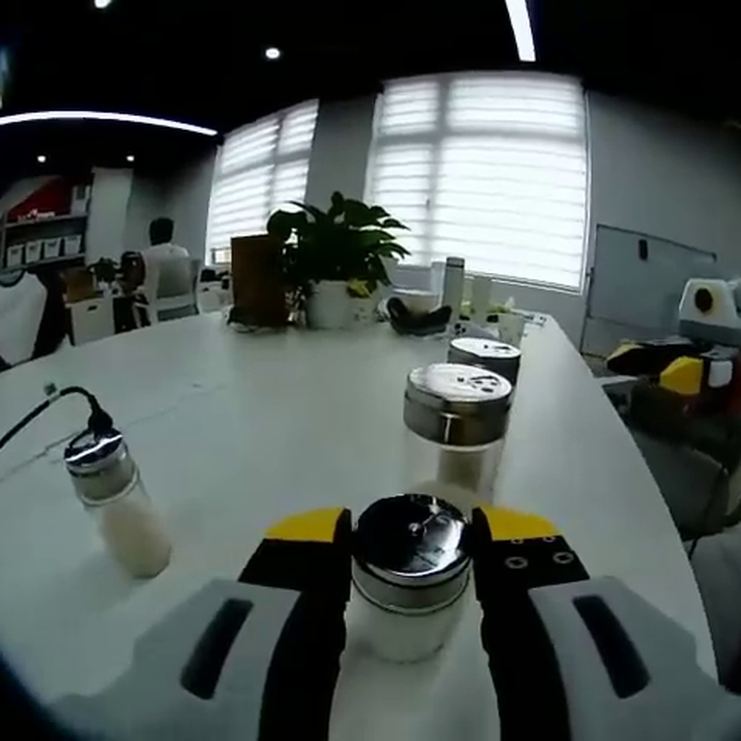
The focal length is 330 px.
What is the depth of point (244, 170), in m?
2.82
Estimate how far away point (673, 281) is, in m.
1.47
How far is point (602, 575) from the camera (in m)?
0.16
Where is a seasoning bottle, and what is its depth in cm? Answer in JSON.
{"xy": [457, 405], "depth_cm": 13.8}
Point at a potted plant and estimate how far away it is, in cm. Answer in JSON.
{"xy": [340, 250], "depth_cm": 77.7}
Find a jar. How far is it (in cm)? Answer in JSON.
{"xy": [409, 548], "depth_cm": 9.6}
